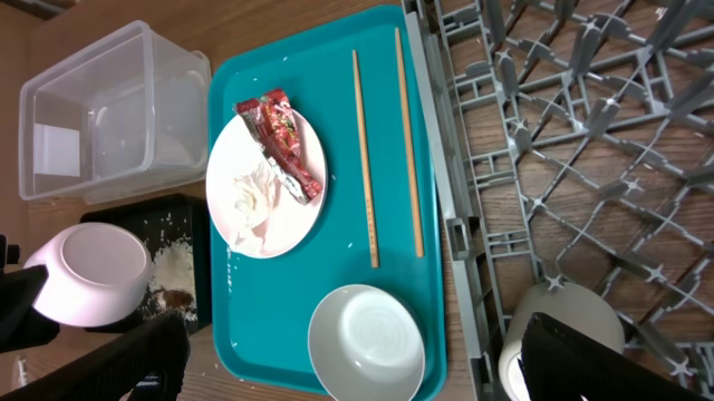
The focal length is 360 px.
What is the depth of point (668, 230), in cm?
27.5
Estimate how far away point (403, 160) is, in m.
0.374
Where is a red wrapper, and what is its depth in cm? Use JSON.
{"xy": [266, 113], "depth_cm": 40.9}
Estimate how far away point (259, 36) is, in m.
0.480
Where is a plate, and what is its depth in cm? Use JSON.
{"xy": [237, 156], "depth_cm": 47.1}
